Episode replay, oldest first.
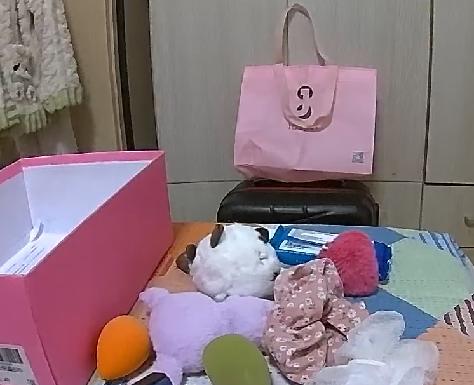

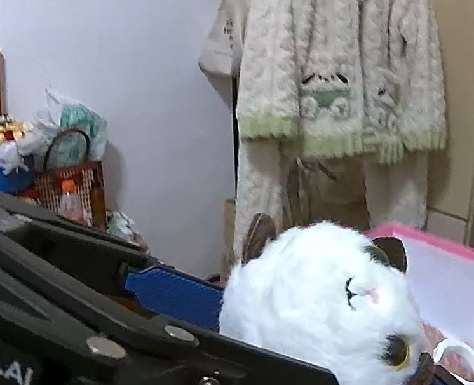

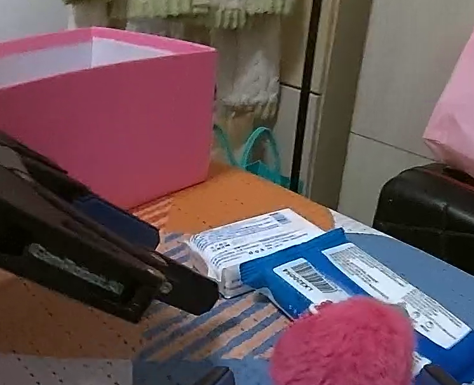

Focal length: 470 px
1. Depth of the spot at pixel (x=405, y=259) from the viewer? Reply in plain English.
The camera is separated from the spot at pixel (x=405, y=259) by 31 cm.
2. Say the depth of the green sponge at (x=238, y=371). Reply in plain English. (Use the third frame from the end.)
The camera is separated from the green sponge at (x=238, y=371) by 30 cm.
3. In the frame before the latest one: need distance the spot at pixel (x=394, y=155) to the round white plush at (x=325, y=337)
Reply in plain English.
In the real scene, the spot at pixel (x=394, y=155) and the round white plush at (x=325, y=337) are separated by 112 cm, point to point.
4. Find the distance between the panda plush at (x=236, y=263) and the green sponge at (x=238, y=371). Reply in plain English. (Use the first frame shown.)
The 3D distance between the panda plush at (x=236, y=263) and the green sponge at (x=238, y=371) comes to 11 cm.
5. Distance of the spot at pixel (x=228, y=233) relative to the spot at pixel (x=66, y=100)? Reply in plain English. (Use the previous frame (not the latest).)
The spot at pixel (x=228, y=233) lies at a distance from the spot at pixel (x=66, y=100) of about 71 cm.
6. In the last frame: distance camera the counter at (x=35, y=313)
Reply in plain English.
The counter at (x=35, y=313) sits 24 cm from the camera.
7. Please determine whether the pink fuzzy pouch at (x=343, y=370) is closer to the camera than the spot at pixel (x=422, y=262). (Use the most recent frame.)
Yes
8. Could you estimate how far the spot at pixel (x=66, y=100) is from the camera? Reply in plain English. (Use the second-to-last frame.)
The depth at the spot at pixel (x=66, y=100) is 134 cm.
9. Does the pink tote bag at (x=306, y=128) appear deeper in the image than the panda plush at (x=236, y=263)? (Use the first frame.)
Yes
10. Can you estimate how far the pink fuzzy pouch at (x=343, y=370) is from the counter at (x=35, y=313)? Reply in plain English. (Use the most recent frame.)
Measured point to point, the counter at (x=35, y=313) and the pink fuzzy pouch at (x=343, y=370) are 17 cm apart.
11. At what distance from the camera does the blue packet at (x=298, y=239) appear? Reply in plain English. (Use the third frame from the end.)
The blue packet at (x=298, y=239) lies at roughly 50 cm from the camera.
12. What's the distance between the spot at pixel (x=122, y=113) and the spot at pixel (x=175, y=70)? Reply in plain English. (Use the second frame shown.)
A straight line from the spot at pixel (x=122, y=113) to the spot at pixel (x=175, y=70) would be 23 cm long.
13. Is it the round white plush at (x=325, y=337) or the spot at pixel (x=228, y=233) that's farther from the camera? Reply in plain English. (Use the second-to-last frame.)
From the camera's viewpoint, the farther of the round white plush at (x=325, y=337) and the spot at pixel (x=228, y=233) is the spot at pixel (x=228, y=233).
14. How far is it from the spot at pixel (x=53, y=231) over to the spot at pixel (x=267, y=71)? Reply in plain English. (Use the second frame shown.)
The vector from the spot at pixel (x=53, y=231) to the spot at pixel (x=267, y=71) has a length of 87 cm.
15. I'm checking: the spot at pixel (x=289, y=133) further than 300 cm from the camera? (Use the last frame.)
No
